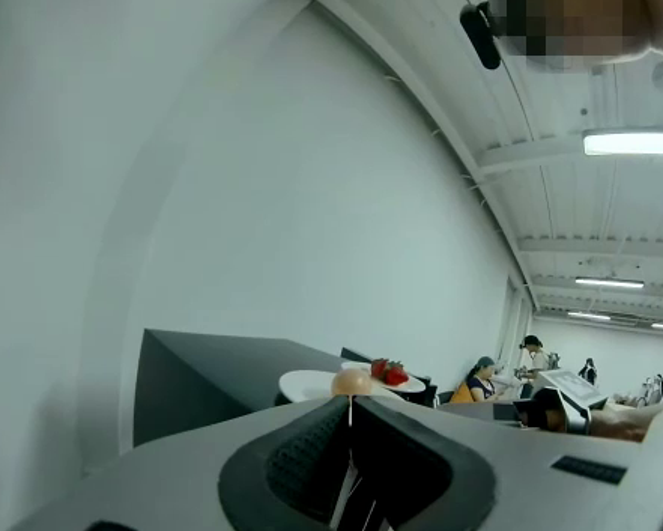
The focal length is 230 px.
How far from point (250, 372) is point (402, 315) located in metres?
1.216

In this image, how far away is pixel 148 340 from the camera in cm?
28.1

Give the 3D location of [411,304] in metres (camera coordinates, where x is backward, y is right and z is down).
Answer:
(-1.386, 0.511, 0.249)

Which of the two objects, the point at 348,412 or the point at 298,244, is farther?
the point at 298,244

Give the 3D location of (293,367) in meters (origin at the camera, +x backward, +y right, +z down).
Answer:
(-0.333, -0.060, 0.159)

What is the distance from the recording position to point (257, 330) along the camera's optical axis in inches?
32.82

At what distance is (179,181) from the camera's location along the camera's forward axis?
0.678 m

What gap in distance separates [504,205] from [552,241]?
99.7cm

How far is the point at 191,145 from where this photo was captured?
693 mm

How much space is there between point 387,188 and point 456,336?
1423mm

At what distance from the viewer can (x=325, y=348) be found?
1.010 meters

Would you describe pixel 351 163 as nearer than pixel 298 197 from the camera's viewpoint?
No

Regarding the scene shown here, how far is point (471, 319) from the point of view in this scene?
1.966 m

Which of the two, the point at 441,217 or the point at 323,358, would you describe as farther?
the point at 441,217

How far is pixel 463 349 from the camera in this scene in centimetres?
189.8

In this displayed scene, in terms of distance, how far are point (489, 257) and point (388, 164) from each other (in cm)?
182.3

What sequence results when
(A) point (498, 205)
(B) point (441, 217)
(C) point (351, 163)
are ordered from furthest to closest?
(A) point (498, 205)
(B) point (441, 217)
(C) point (351, 163)

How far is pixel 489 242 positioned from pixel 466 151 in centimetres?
114.3

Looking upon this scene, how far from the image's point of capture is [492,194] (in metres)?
1.991

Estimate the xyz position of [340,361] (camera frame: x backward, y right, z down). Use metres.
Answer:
(-0.459, 0.018, 0.206)

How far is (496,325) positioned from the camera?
2.478m

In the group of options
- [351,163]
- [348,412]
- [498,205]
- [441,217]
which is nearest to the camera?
[348,412]

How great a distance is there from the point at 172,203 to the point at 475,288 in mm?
2422
